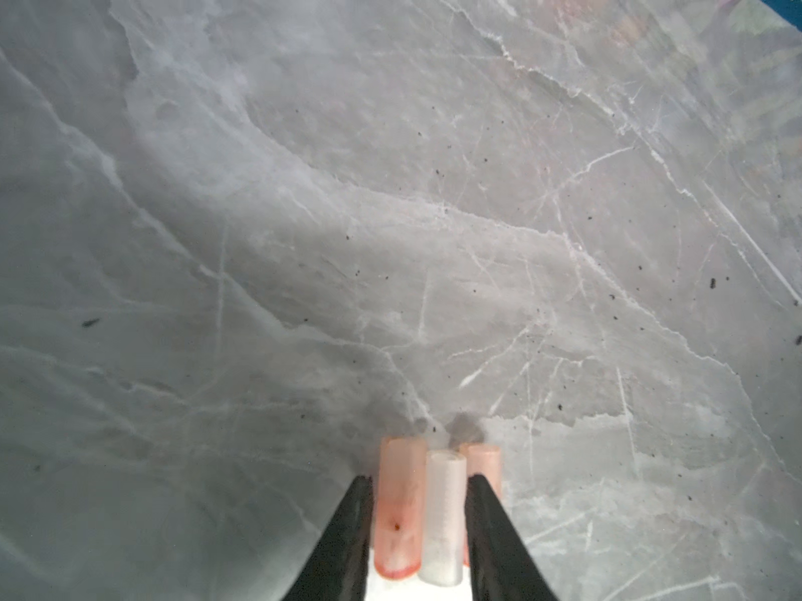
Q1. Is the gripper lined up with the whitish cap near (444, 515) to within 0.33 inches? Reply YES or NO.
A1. NO

